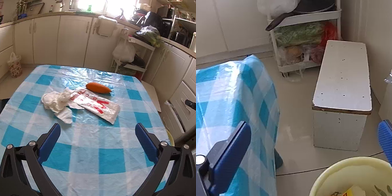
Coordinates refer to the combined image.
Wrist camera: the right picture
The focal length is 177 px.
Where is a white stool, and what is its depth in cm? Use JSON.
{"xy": [343, 82], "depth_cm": 55.1}
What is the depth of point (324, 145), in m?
0.64
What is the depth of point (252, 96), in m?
0.35
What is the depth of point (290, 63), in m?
0.94
